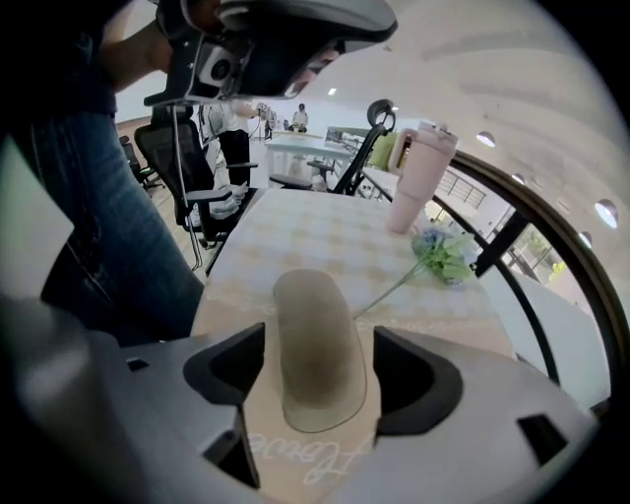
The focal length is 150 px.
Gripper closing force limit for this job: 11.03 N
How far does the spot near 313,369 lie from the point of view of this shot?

12.1 cm

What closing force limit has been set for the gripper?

11.03 N

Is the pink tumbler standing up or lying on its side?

The pink tumbler is standing upright.

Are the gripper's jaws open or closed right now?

The jaws are open, with a gap between the two black fingertips.

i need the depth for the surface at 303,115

208.2 cm

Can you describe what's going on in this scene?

A gripper with black fingertips is reaching over a table with a checked cloth, where a smooth beige-grey rounded object sits between its jaws. A pink tumbler with a handle and an artificial-looking blue and green flower are also on the table. Behind it is a bright office-like room with black chairs, desks and a few people, and someone in jeans stands close by on the left.

